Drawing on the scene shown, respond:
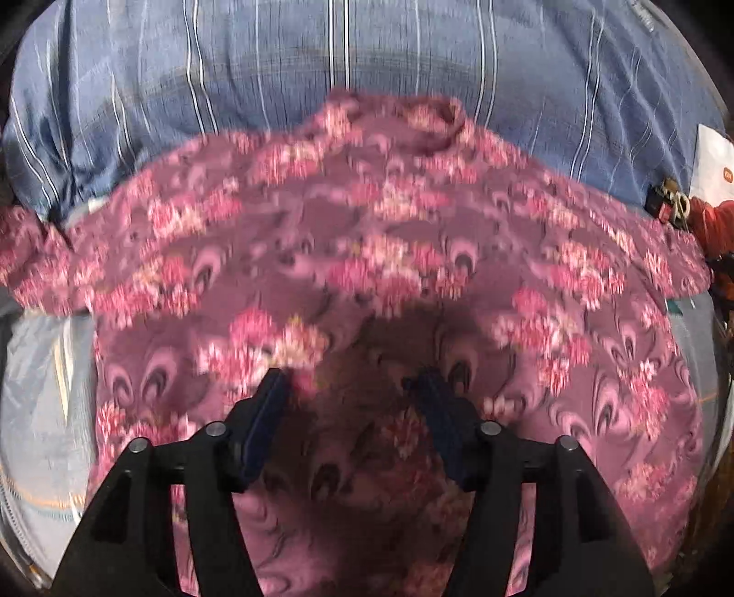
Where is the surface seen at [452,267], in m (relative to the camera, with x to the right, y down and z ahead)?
(0.052, -0.019, 0.144)

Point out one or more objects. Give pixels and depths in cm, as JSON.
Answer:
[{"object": "floral purple garment", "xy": [367, 257], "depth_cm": 14.5}, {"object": "blue plaid sheet", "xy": [275, 64], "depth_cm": 18.9}]

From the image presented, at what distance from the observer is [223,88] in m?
0.197

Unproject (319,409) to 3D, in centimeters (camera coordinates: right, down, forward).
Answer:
(-1.4, 4.3, 10.7)

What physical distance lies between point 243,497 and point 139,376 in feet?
0.234

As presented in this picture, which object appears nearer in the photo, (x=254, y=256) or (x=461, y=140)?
(x=254, y=256)

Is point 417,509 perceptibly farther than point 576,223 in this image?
No

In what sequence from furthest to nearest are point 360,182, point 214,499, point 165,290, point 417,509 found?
1. point 360,182
2. point 165,290
3. point 417,509
4. point 214,499

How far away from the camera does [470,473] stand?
6.2 centimetres

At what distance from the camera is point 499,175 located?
0.204m

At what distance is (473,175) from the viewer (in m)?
0.200

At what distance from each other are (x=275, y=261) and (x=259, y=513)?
4.66 inches

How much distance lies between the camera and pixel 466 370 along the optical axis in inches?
4.49

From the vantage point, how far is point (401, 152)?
0.205 meters

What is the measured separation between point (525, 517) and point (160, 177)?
332 mm

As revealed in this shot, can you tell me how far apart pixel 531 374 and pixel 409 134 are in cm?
21.4

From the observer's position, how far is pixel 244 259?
140 mm

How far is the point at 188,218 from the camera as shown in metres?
0.158
